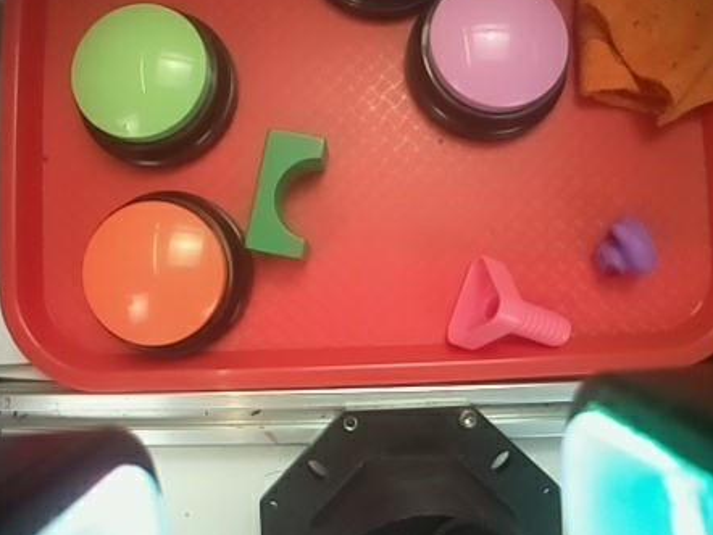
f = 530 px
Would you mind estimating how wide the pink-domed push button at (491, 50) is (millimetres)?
82 mm
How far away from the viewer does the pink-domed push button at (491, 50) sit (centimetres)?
26.3 cm
